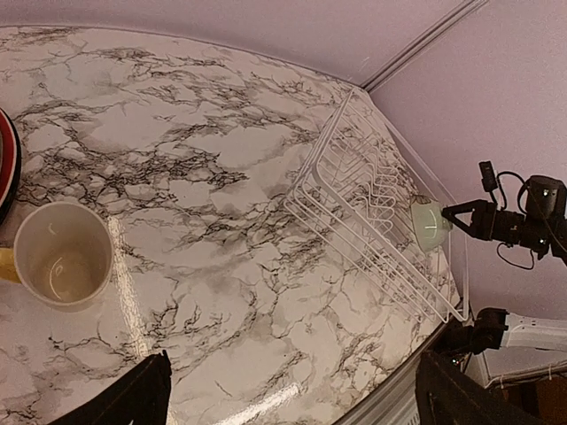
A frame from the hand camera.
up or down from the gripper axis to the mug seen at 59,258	down
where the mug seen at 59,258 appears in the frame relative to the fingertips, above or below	above
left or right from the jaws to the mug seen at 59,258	left
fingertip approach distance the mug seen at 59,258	13.5cm
